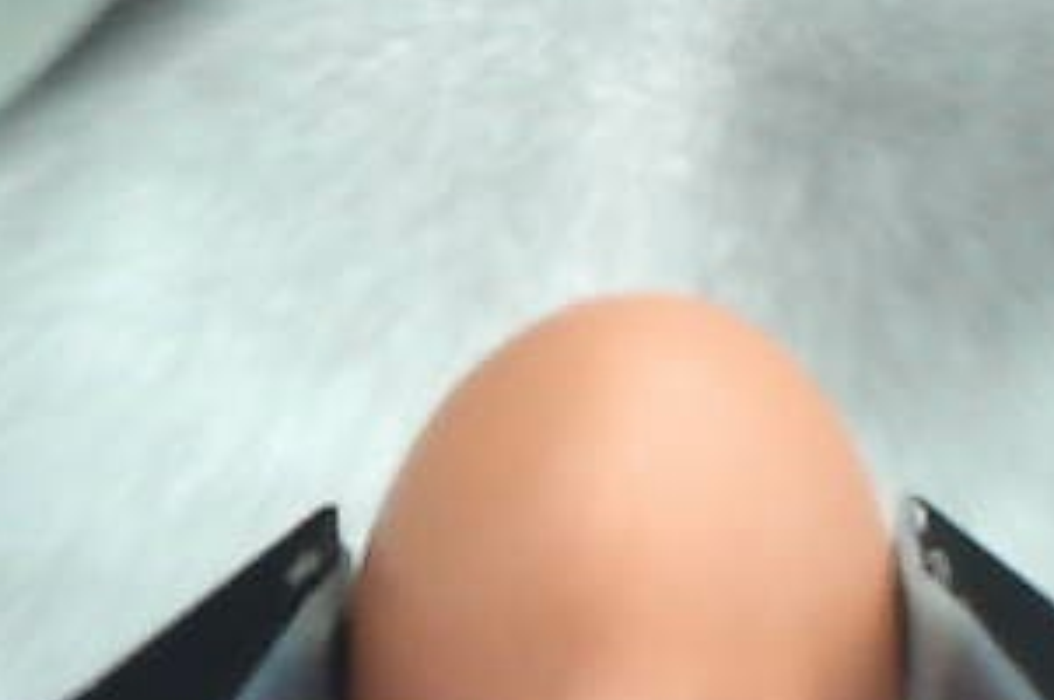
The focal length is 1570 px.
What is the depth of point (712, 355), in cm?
12.0
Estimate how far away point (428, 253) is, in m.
0.208
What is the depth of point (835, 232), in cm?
20.2
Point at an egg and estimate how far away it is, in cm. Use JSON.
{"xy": [621, 614], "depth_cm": 10.4}
